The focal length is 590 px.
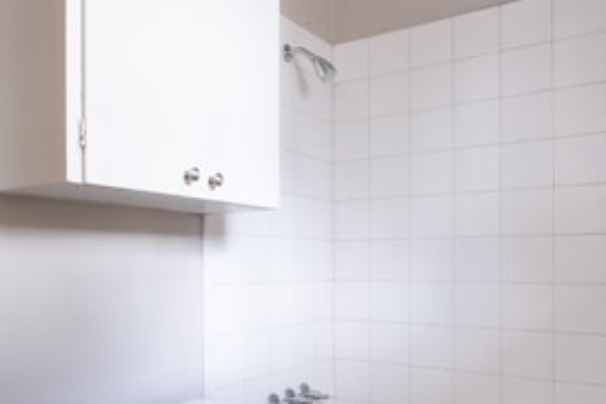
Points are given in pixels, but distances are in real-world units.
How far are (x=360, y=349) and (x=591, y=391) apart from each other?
2.54 ft

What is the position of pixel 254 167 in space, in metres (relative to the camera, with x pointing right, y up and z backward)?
(-0.14, 0.08, -1.53)

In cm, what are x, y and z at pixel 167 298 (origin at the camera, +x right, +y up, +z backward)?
(-39, -27, -159)

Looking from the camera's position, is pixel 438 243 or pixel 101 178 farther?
pixel 438 243

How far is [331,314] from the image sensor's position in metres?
2.42

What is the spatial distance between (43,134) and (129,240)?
495 mm

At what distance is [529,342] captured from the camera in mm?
2082

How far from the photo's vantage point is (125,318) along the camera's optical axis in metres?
1.45

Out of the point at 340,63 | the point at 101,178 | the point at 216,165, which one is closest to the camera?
the point at 101,178

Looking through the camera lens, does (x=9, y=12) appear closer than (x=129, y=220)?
Yes

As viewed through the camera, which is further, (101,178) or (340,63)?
(340,63)

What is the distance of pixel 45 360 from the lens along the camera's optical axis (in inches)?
47.8

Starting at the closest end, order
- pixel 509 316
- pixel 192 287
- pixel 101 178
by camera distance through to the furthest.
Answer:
pixel 101 178 < pixel 192 287 < pixel 509 316

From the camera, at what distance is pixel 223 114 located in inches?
55.7

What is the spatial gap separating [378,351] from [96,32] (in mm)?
1666

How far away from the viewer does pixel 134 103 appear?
3.80ft

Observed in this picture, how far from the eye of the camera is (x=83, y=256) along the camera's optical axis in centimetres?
134

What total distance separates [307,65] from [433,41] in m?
0.46

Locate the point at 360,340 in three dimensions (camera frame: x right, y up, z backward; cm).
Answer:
(21, -56, -235)

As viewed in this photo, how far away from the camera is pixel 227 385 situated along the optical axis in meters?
1.80

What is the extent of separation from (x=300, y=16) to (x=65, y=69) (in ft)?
4.76

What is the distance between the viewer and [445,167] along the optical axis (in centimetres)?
228

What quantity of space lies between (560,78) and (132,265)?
1.53m
